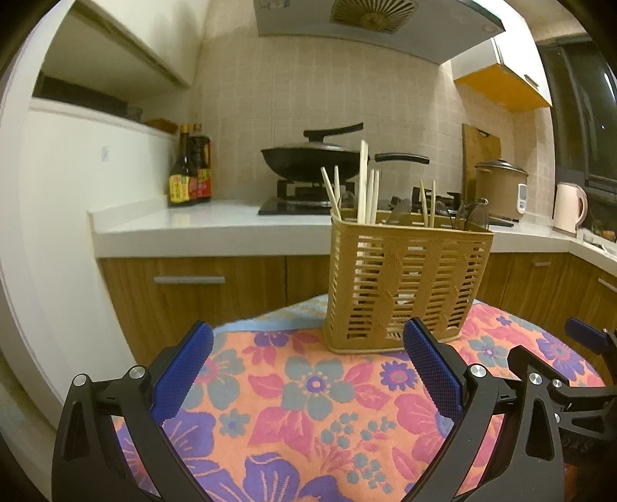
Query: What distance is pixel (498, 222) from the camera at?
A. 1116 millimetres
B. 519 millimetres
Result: B
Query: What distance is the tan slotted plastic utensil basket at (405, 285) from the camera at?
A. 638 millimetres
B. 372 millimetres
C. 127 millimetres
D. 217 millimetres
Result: D
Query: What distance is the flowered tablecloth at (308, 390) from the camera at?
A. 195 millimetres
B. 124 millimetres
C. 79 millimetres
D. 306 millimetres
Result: A
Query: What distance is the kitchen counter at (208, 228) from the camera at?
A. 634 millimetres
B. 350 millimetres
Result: B
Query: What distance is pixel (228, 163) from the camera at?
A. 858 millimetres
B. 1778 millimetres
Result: A
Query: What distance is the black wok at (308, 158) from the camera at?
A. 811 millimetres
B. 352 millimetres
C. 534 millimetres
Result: C
